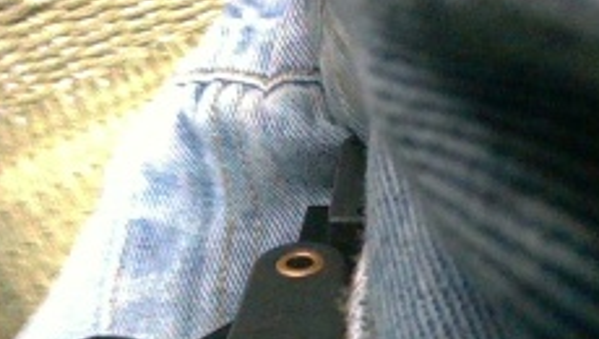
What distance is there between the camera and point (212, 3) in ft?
1.219

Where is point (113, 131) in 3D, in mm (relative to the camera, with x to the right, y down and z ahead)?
(-109, -23, 357)

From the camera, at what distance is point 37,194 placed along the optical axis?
1.114 ft

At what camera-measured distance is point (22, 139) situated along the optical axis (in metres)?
0.353

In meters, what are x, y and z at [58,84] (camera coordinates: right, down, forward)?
(-0.141, -0.051, 0.362)

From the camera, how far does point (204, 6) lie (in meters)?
0.370

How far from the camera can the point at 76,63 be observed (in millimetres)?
359

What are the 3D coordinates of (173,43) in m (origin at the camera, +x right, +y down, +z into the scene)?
(-0.079, -0.081, 0.376)

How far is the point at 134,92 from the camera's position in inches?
14.56

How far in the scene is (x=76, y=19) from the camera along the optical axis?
34.5 centimetres

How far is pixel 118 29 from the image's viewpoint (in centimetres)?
35.9

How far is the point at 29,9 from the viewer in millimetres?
329
